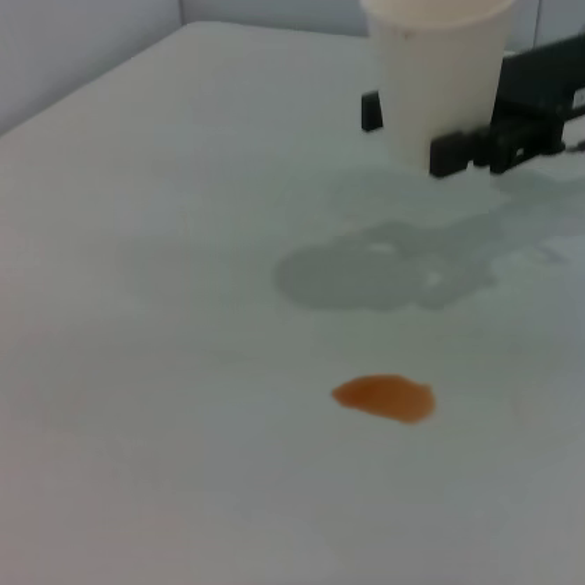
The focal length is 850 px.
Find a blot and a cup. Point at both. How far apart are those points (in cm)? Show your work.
Blot: at (383, 397), depth ≈ 40.0 cm
Cup: at (439, 59), depth ≈ 36.7 cm
Offset across the image ≈ 15.1 cm
Depth offset = 40.0 − 36.7 = 3.3 cm
Distance = √(offset across the image² + depth offset²) = √(15.1² + 3.3²) = 15.5 cm
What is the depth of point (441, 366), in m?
0.422
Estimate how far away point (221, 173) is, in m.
0.607
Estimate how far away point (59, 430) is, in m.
0.371
